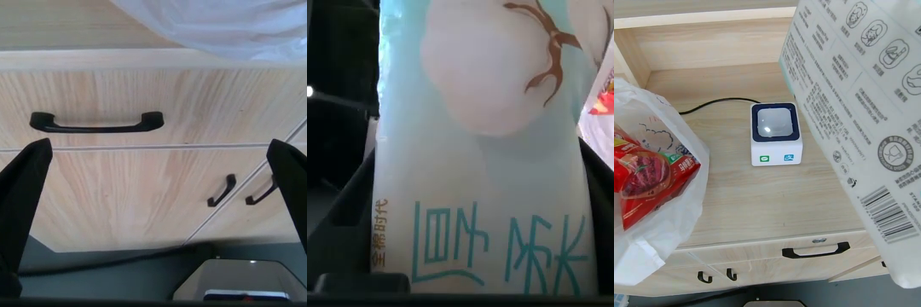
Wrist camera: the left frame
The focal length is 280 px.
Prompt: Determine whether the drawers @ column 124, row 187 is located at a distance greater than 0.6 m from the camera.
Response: No

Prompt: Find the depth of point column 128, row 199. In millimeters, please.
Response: Around 487 mm

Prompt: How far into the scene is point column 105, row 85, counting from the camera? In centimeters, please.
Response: Around 23.4 cm

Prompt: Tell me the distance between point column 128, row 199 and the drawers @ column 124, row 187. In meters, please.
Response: Around 0.057 m

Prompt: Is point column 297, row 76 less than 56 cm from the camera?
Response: Yes

